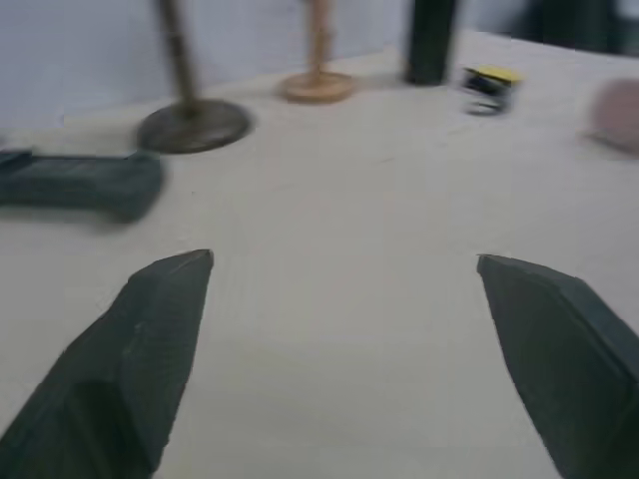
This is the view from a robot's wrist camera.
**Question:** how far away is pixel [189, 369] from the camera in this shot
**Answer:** 8.4 centimetres.

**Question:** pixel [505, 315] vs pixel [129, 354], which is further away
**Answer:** Pixel [505, 315].

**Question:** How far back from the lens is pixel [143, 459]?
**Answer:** 6.4 centimetres.

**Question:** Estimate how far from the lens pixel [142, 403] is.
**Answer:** 6.4 centimetres.

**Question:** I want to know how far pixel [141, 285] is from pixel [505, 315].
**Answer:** 7.7 centimetres.

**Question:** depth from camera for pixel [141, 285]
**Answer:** 7.3 centimetres.

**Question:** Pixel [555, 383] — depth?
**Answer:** 7.2 centimetres.

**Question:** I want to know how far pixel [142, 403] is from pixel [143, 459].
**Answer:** 1.0 centimetres.

